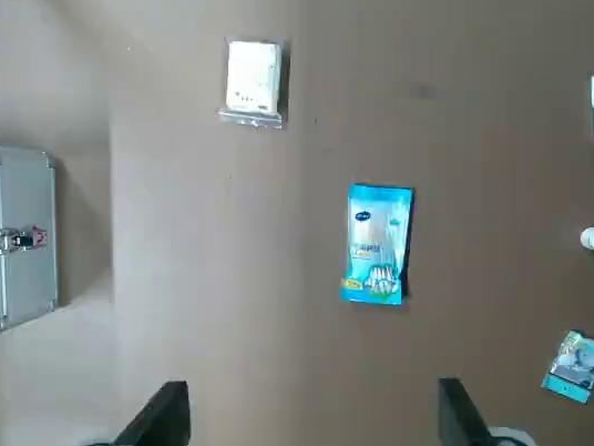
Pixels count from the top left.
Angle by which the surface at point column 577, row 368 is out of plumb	89 degrees
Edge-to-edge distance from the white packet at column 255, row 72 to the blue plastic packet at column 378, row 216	138 mm
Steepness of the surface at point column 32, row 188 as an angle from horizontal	89 degrees
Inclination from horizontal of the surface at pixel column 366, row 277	5 degrees
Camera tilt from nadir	9 degrees
